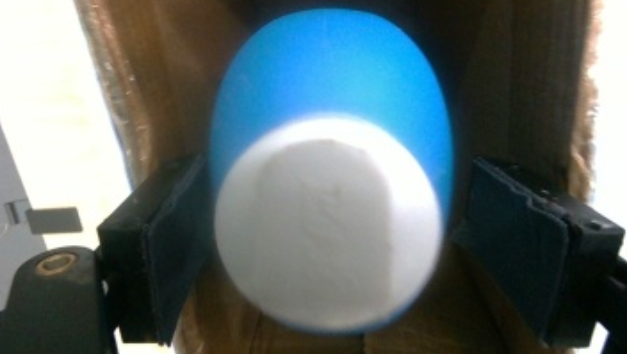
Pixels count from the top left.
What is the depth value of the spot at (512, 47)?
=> 0.102 m
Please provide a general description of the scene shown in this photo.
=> A rounded blue object with a white circular end is seen close up inside a brown cardboard box. Black gripper fingers extend in from the left and right sides, and bright surroundings are visible beyond the box walls.
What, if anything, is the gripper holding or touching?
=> The gripper's fingers are positioned on either side of a blue object with a white end, but it is not clear whether they are touching it.
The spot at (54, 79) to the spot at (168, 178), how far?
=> 0.252 m
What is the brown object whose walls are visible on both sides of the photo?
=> A cardboard box.
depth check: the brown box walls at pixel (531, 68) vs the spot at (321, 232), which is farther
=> the brown box walls at pixel (531, 68)
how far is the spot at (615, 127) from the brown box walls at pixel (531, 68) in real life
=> 0.189 m
